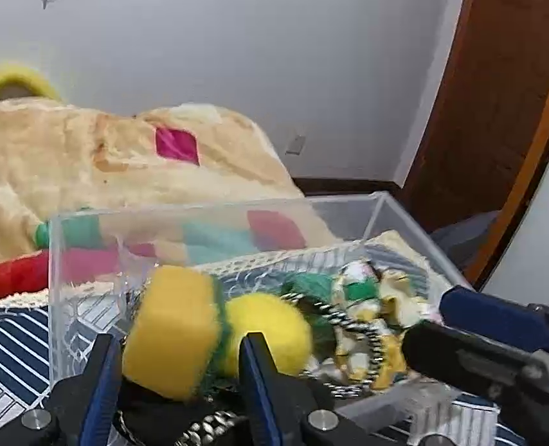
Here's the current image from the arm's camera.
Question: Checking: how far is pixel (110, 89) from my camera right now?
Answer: 1327 mm

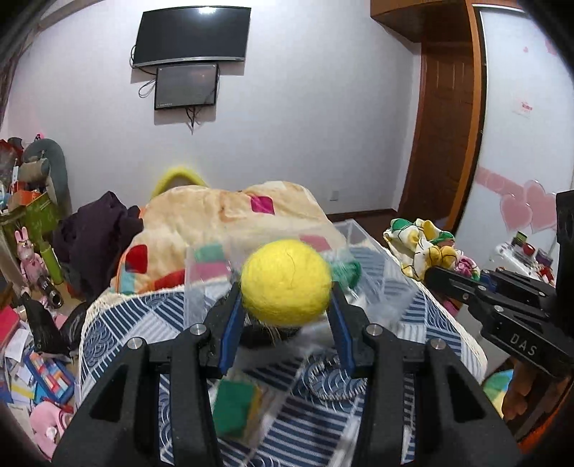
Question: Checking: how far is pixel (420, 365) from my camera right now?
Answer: 63 mm

